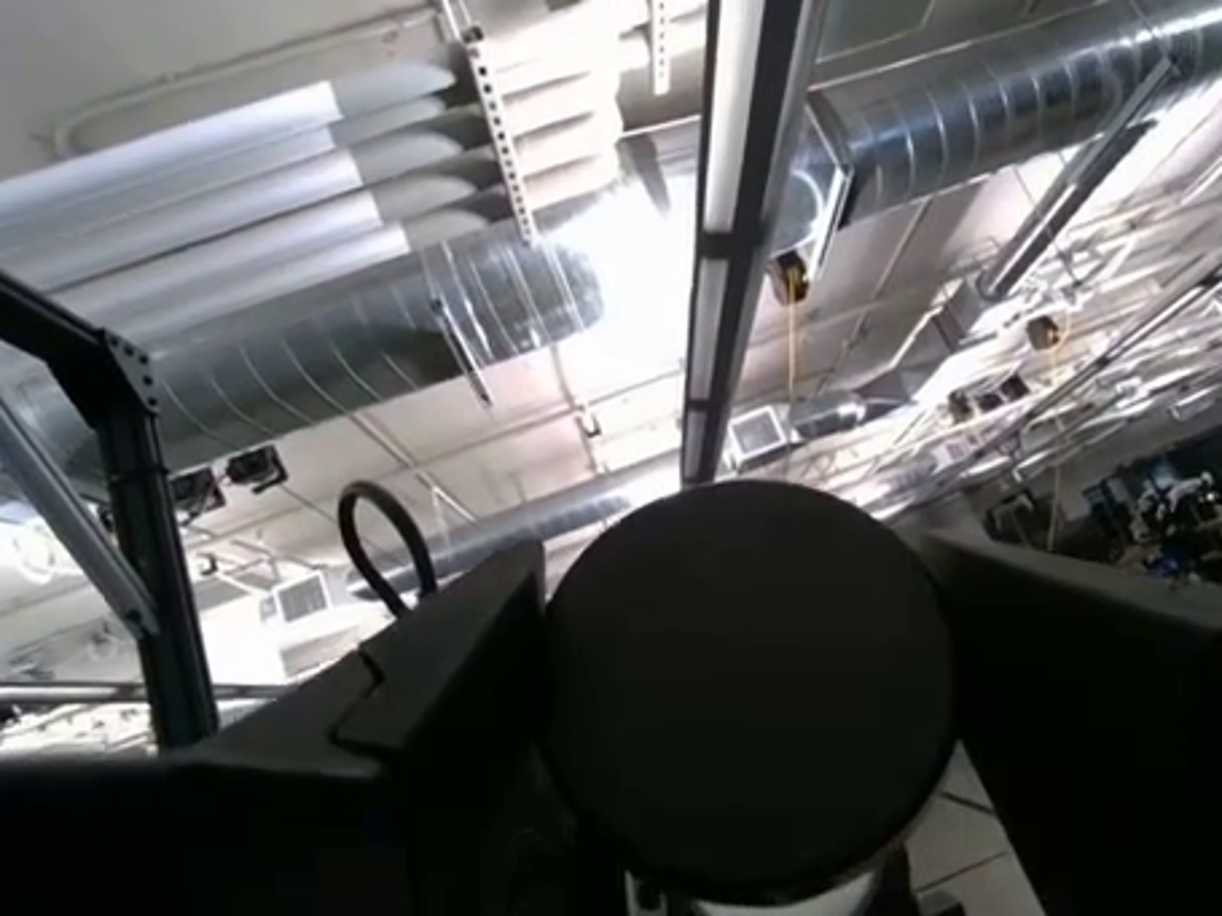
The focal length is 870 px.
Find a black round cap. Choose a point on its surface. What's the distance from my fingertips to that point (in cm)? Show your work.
Where the fingertips would meet: at (744, 574), depth ≈ 10.9 cm
Black round cap: at (750, 740), depth ≈ 8.9 cm
Forward = object depth − fingertip depth = 8.9 − 10.9 = -2.0 cm
Right of the fingertips ≈ -0.1 cm
Down from the fingertips ≈ 1.3 cm
Straight-line distance = √(forward² + right² + down²) = √((-2.0)² + (-0.1)² + 1.3²) = 2.4 cm
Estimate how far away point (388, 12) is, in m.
2.017
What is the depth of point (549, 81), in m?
2.197
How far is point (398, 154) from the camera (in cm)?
227.5
